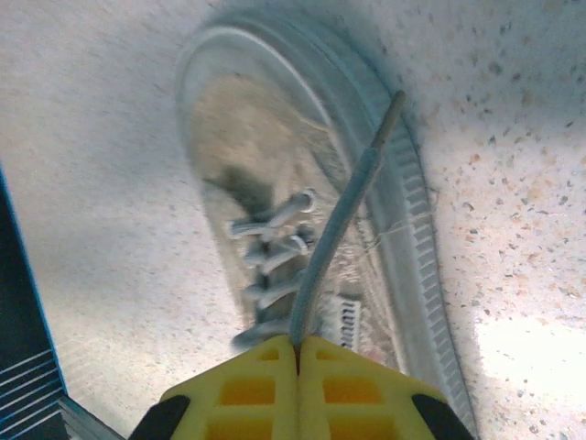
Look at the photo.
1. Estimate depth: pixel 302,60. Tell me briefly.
It's about 13.0 centimetres away.
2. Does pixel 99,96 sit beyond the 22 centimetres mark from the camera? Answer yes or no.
yes
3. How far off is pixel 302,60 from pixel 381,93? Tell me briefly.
It comes to 3.7 centimetres.
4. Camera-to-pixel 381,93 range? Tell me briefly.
Close to 14.5 centimetres.
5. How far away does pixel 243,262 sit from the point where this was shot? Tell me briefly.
Its depth is about 16.1 centimetres.
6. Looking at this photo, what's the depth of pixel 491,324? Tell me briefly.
About 15.1 centimetres from the camera.
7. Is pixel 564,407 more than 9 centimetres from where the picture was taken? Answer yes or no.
yes
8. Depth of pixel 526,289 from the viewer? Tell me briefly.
That's 14.0 centimetres.
